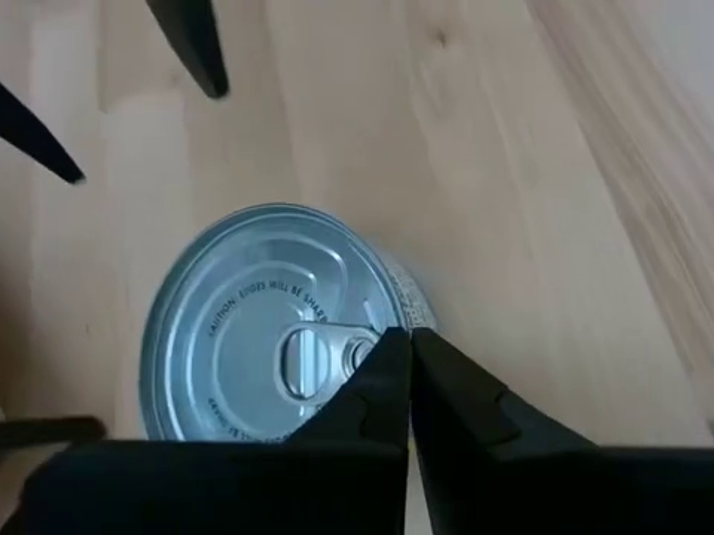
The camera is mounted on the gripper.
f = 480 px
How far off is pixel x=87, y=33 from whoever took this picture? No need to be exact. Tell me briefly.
The camera sees pixel x=87, y=33 at a depth of 25 centimetres.
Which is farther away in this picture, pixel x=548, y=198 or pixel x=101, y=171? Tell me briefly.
Measured from the camera, the farther of pixel x=548, y=198 and pixel x=101, y=171 is pixel x=101, y=171.
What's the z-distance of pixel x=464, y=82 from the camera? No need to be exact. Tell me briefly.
In this image, the depth of pixel x=464, y=82 is roughly 16 centimetres.
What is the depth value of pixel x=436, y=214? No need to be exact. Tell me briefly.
Seen from the camera, pixel x=436, y=214 lies at a depth of 15 centimetres.
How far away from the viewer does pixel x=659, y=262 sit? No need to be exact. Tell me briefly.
From the lens, pixel x=659, y=262 is about 13 centimetres away.
